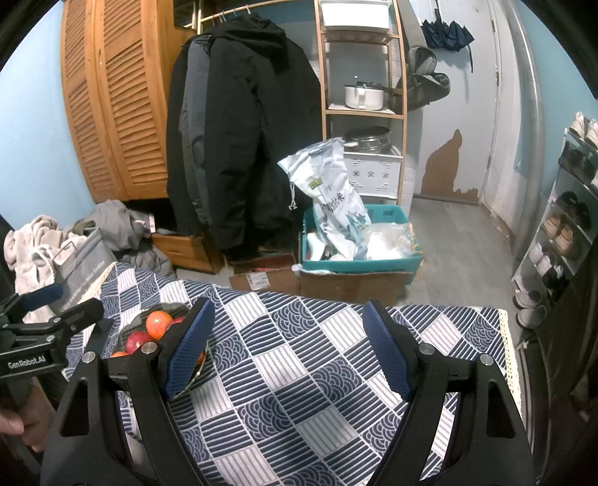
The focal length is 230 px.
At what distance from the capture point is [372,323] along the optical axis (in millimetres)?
102

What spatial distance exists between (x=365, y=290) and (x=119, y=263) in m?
0.792

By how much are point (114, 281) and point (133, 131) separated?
56.7 cm

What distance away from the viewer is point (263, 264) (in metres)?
0.935

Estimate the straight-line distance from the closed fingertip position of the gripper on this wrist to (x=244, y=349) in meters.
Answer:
0.314

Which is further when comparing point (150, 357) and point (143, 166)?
point (143, 166)

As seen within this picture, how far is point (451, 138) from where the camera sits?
47.58 inches

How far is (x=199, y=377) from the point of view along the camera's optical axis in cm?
36.1

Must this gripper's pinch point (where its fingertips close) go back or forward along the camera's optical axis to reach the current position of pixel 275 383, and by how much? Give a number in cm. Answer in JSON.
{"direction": "forward", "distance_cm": 21.5}

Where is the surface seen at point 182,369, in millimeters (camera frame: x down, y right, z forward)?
(50, -41, 73)

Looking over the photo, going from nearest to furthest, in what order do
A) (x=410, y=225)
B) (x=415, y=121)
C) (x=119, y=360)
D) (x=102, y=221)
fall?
1. (x=119, y=360)
2. (x=410, y=225)
3. (x=102, y=221)
4. (x=415, y=121)

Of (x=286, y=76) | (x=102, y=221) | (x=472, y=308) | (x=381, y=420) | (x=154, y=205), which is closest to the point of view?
(x=381, y=420)

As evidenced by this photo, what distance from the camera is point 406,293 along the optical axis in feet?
2.985

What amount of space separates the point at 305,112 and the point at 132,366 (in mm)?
803

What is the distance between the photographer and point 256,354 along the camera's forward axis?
379 mm

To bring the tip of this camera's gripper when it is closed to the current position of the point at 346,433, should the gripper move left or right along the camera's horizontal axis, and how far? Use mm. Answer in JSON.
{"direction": "right", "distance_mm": 91}

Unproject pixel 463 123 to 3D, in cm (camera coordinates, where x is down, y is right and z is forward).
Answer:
(-82.6, 122.0, 110.8)

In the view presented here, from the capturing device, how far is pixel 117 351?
351mm

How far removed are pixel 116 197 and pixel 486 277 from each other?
194.9cm

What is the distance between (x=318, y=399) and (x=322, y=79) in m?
0.868

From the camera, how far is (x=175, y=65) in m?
0.523

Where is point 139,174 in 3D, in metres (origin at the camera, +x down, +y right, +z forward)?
(-0.283, -0.633, 0.798)

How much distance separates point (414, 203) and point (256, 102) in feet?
4.518

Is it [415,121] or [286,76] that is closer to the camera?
[286,76]

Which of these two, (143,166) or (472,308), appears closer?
(472,308)

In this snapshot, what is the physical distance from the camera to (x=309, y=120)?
2.305 feet

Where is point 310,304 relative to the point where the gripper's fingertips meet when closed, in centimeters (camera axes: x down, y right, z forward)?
(9.2, 4.3, 32.9)
